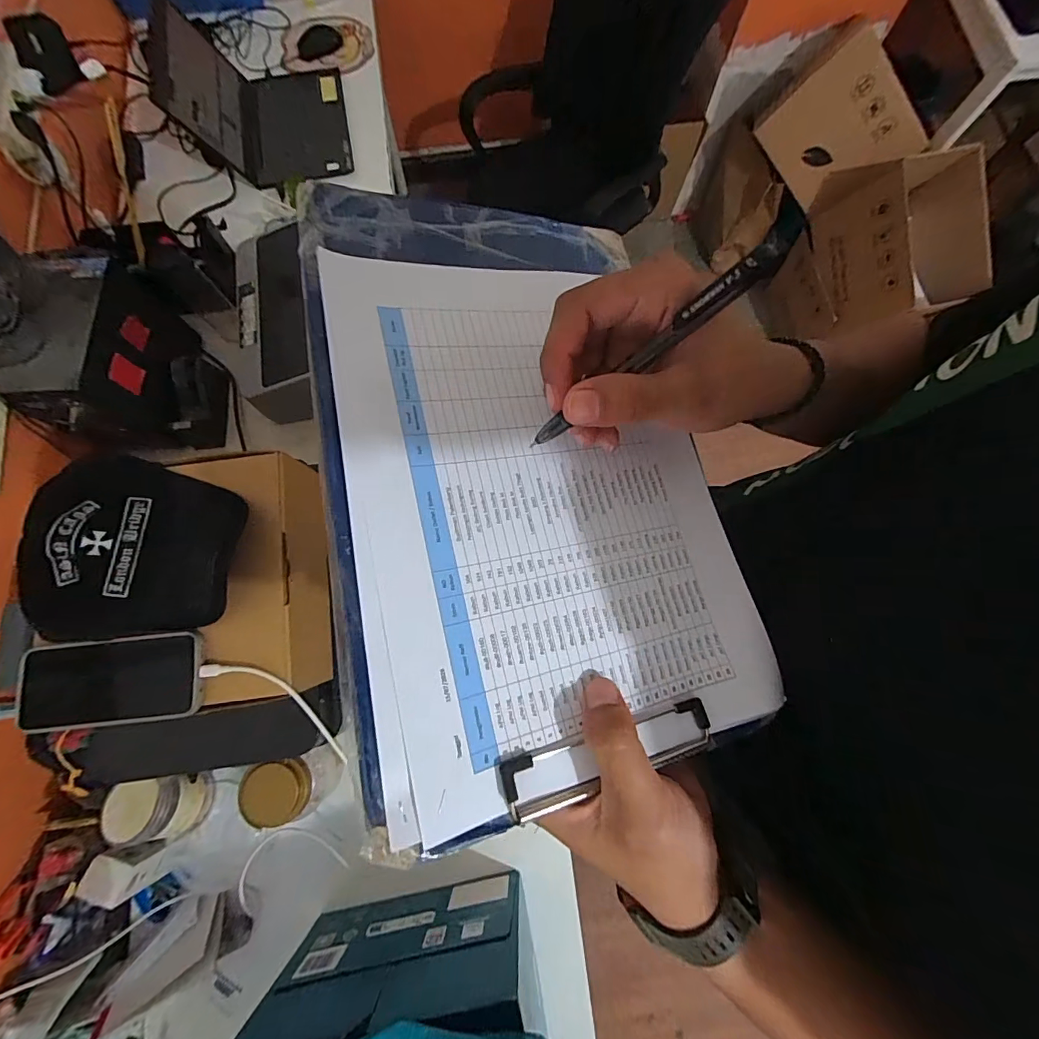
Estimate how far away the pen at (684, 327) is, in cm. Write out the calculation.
Opposite edges: (543, 443), (794, 196)
True span parallel to the image plane ≈ 16.6 cm
Span in pixels = √((794 - 543)² + (443 - 196)²) = 352 px
Focal length ≈ 450 px
Distance = focal length · true span / span in pixels = 450 · 16.6 / 352 = 21.2 cm
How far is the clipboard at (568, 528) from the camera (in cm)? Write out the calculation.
Opposite edges: (338, 185), (432, 857)
True span parallel to the image plane ≈ 38.9 cm
Span in pixels = √((432 - 338)² + (857 - 185)²) = 679 px
Distance = focal length · true span / span in pixels = 450 · 38.9 / 679 = 25.8 cm
